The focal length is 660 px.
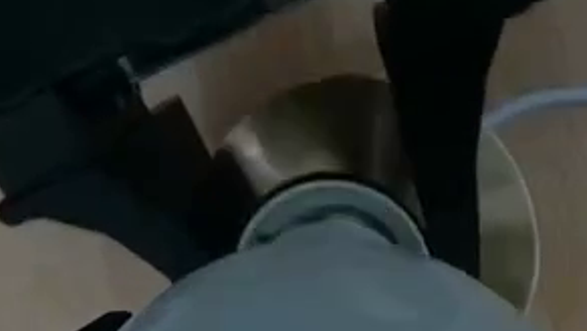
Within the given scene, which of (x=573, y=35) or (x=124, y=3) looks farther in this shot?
(x=573, y=35)

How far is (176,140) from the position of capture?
15.1 centimetres

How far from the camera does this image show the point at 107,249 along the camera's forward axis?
8.23 inches

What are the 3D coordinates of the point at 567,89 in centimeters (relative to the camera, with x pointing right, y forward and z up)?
(7.6, 19.3, 2.1)

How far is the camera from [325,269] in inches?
2.63

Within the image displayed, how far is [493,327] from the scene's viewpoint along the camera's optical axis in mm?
67

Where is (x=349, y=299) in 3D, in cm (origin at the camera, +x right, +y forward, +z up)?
(0.5, 6.3, -1.3)

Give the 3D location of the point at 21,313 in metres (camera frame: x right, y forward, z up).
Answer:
(-0.093, 0.213, -0.050)

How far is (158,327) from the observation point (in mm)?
66

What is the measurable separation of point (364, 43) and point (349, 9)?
11 millimetres

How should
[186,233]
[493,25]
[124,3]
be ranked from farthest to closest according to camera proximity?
1. [186,233]
2. [493,25]
3. [124,3]

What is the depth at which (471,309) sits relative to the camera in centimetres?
6.7

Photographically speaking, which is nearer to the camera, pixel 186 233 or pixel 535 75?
pixel 186 233

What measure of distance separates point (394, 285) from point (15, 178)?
8.2 centimetres

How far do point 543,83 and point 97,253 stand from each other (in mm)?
144

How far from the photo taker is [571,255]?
191 millimetres

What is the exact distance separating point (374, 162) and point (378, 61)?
3.03 inches

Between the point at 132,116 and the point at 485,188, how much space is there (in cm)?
9.8

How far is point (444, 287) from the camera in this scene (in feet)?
0.224

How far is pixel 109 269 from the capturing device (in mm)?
209

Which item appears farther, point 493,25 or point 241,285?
point 493,25

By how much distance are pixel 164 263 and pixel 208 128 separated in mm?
76

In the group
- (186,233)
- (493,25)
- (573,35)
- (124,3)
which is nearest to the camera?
(124,3)
